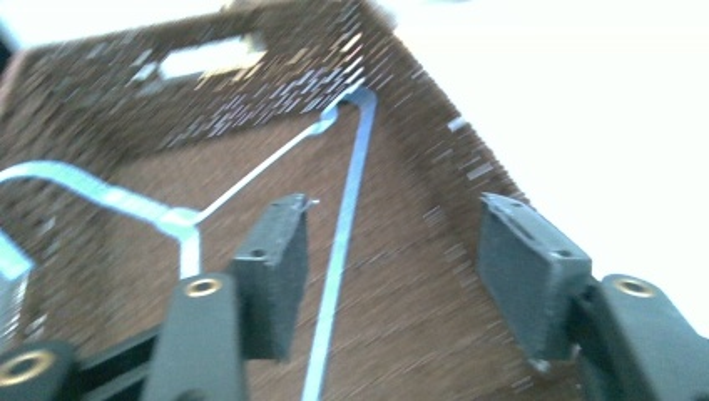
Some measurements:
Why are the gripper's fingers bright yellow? They aren't yellow; the gripper's fingers are dark grey.
Does the basket wall located at 435,167 lie beyond 5.3 in of the camera? Return JSON. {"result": true}
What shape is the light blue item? It is a long, thin, flat strip like a ribbon, with bends and twists in it.
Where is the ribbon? Inside the brown woven basket
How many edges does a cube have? A cube has twelve edges.
